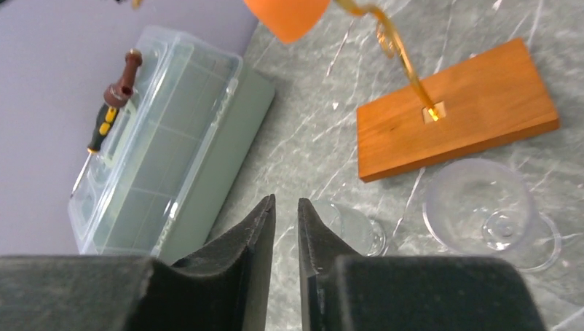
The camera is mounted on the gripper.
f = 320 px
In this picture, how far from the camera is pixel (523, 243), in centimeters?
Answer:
around 31.2 cm
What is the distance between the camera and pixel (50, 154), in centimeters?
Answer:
around 58.9 cm
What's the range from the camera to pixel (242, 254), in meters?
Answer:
around 0.081 m
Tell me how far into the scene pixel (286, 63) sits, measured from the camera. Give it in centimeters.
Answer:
around 63.1 cm
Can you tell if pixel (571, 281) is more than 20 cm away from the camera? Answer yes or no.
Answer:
yes
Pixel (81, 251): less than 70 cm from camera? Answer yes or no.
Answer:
yes
